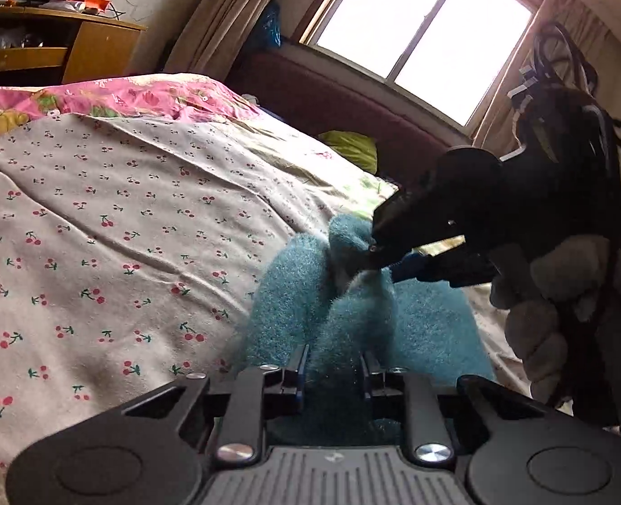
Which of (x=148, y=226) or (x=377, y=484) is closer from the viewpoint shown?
(x=377, y=484)

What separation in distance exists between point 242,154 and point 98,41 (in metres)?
0.98

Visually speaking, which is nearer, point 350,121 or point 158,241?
point 158,241

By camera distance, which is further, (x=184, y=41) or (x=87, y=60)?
(x=184, y=41)

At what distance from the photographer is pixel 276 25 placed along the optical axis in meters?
1.89

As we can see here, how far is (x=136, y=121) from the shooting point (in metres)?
0.43

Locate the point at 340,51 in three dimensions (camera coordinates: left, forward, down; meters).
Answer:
(-0.191, 2.122, -1.458)

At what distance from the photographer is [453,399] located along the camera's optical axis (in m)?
0.09

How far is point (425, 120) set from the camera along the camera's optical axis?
6.801 feet

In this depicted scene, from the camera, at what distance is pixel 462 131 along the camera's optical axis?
206.3 centimetres

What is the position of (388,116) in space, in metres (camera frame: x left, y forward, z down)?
(-0.480, 1.977, -0.871)

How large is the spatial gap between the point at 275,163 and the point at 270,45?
182.4cm

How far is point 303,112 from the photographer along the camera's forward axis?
2007 mm

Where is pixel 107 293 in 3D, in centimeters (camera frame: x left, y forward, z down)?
(14.4, 20.6, 2.6)

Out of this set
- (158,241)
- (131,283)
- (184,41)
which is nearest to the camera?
(131,283)

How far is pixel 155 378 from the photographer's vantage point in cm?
16.7

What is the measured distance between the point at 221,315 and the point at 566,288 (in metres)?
0.22

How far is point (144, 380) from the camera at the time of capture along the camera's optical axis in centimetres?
16.1

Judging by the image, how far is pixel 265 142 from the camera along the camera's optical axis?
2.242 ft

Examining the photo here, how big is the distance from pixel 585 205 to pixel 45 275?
31.0 centimetres

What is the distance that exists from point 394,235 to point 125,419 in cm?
14.5

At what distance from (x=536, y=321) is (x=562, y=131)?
0.08 meters

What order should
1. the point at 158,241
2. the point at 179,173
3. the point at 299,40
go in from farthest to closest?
the point at 299,40 > the point at 179,173 > the point at 158,241
